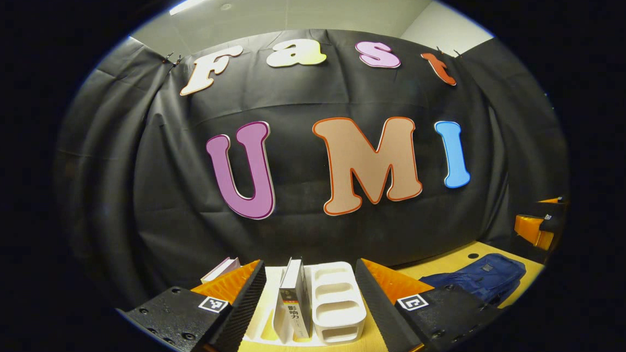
Q1. Work out how far pixel (314, 241) is from pixel (408, 145).
A. 85.6 cm
B. 45.4 cm
A1. B

Q2. Is pixel (335, 99) more distant from the camera than 70 cm?
A. Yes
B. No
A2. B

Q3. How much distance separates the camera from pixel (453, 175)?
A. 22.6 cm
B. 73.6 cm
C. 33.5 cm
D. 49.7 cm
A3. D

